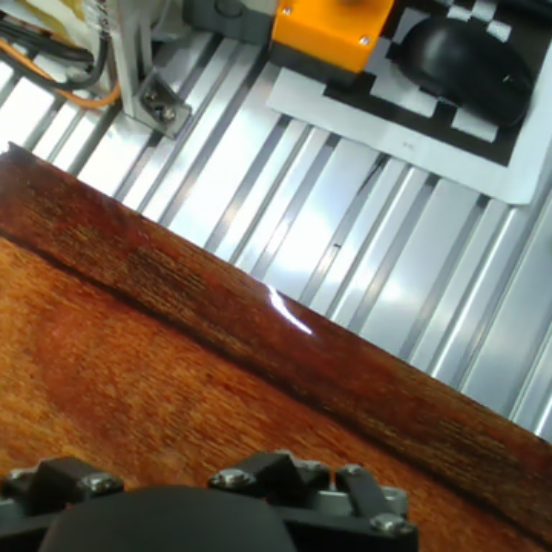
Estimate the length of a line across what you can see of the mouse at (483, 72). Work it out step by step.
True size ~ 10.1 cm
Edges: (407, 34), (529, 95)
Size in pixels = sqrt((529 - 407)**2 + (95 - 34)**2) = 136 px
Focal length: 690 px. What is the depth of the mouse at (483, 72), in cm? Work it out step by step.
Depth = focal length * true size / size in pixels = 690 * 10.1 / 136 = 51.2 cm
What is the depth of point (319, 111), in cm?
53.9
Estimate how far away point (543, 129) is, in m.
0.54
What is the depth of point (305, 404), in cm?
48.5
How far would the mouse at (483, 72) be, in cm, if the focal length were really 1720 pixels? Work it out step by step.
Depth = focal length * true size / size in pixels = 1720 * 10.1 / 136 = 127.7 cm
